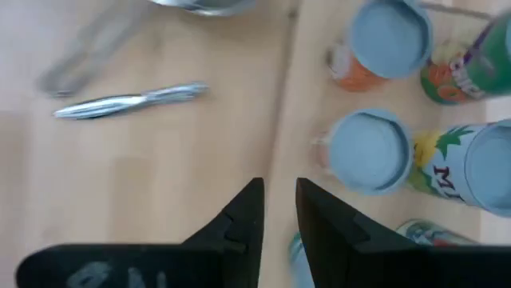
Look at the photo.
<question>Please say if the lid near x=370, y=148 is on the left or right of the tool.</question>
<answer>Should be right.</answer>
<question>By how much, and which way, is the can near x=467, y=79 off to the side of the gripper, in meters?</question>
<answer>From here, 0.154 m to the right.</answer>
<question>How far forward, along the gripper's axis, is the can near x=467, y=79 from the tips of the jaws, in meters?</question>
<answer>About 0.108 m, forward only.</answer>
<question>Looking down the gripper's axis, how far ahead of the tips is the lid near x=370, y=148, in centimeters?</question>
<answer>About 8.3 cm.</answer>
